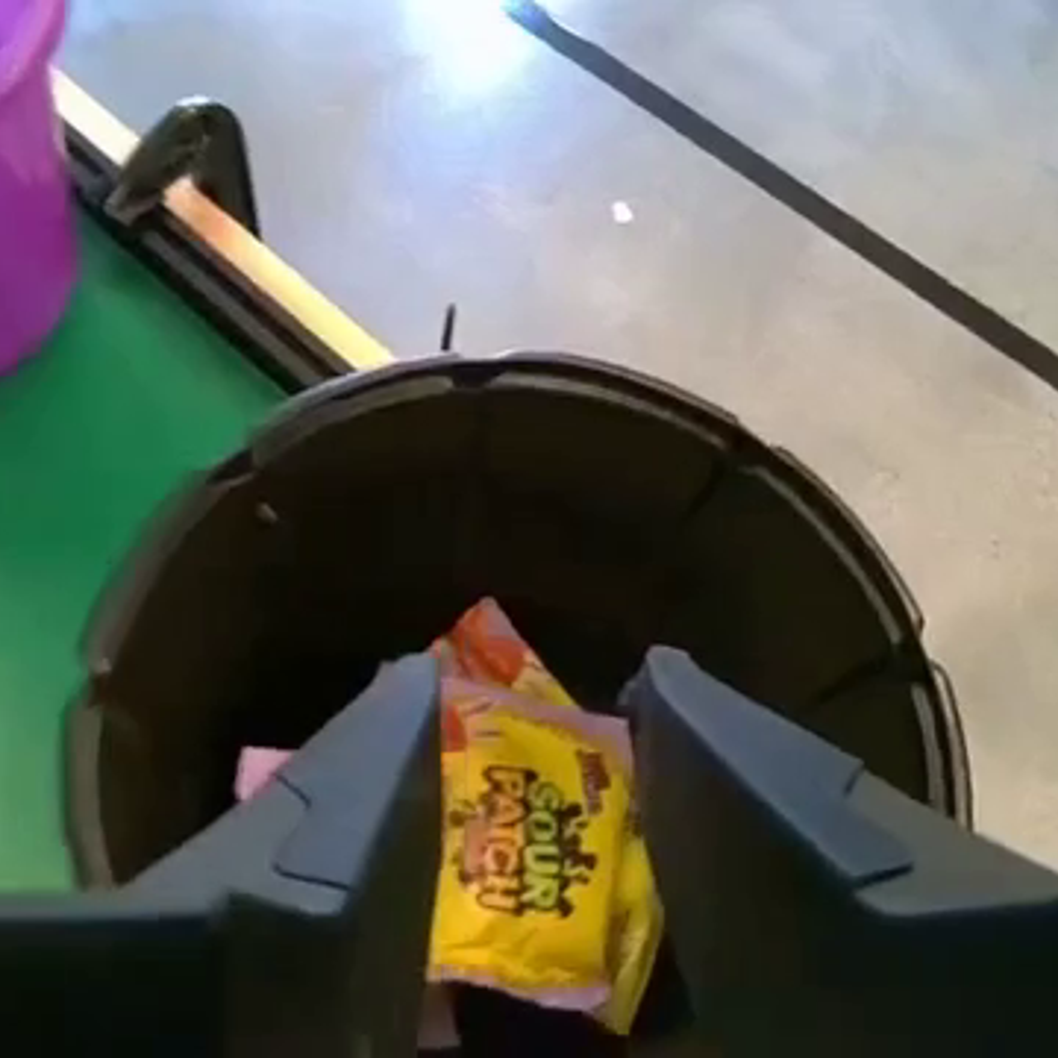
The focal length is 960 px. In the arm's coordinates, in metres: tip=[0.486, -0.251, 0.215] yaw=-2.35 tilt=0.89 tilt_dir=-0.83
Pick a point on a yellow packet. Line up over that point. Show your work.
Yellow packet: at (527, 839)
Going straight down, the gripper lands at: (459, 916)
Gap right in the image ~ 0.019 m
Gap up in the image ~ 0.021 m
Image right, in the arm's axes = (cos(yaw), sin(yaw)) = (cos(-2.35), sin(-2.35)) = (-0.703, -0.711)
Image up, in the arm's axes = (-sin(yaw), cos(yaw)) = (0.711, -0.703)
Move = gap right * image right + gap up * image up = 0.019 * (-0.703, -0.711) + 0.021 * (0.711, -0.703) = (0.002, -0.028) m
Goal = tip + move = (0.486, -0.251) + (0.002, -0.028) = (0.488, -0.279) m
Length of the move = sqrt(0.002**2 + (-0.028)**2) = 0.028 m
Lined up already (within 0.02 m)? 0.028 >= 0.02, so no
